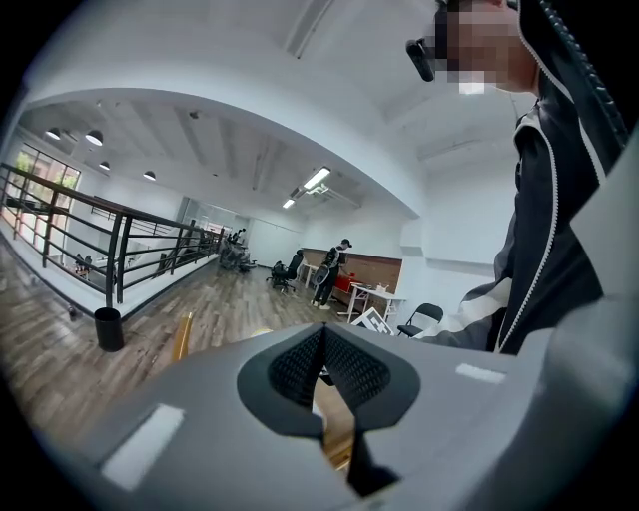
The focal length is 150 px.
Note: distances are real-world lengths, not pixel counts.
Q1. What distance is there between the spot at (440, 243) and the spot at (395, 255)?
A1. Approximately 3.0 feet

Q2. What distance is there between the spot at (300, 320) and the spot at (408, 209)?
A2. Approximately 8.1 feet

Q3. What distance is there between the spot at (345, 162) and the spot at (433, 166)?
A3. Approximately 6.4 feet

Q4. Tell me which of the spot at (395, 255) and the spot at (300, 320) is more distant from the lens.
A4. The spot at (395, 255)

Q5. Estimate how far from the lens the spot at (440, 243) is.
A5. Approximately 6.5 feet

